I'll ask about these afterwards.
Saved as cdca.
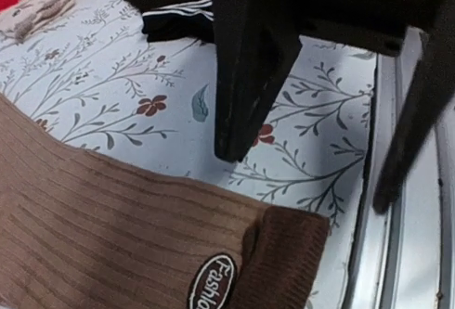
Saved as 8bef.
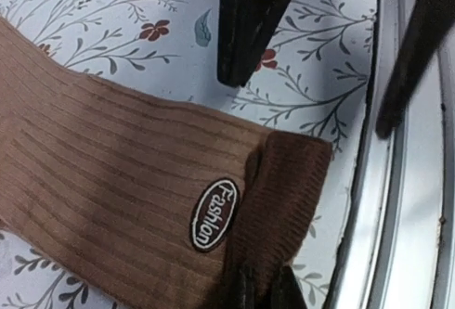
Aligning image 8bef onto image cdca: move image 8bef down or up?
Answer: Down
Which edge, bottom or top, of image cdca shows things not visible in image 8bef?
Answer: Top
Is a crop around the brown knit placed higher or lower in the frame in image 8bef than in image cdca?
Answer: Higher
